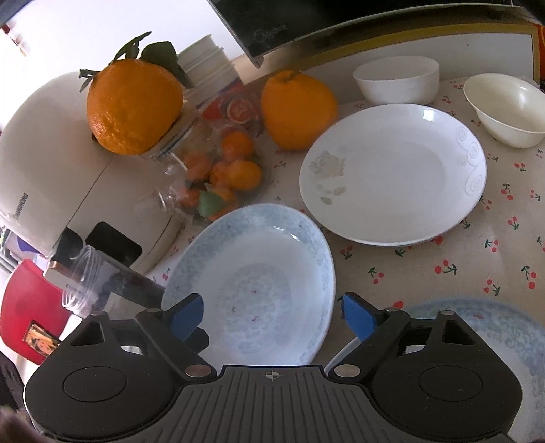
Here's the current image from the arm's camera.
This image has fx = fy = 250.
When the surface at 79,272 and the surface at 466,214 are compared by distance to the camera, the closer is the surface at 466,214.
The range from the camera to the surface at 396,172 is 21.5 cm.
Of the surface at 185,103 and the surface at 330,73, the camera is farther from the surface at 330,73.
Relative to the surface at 422,258, the surface at 367,54 is further back by 9.5 cm.
The surface at 185,103 lies at a distance from the surface at 396,172 of about 21.8 cm.
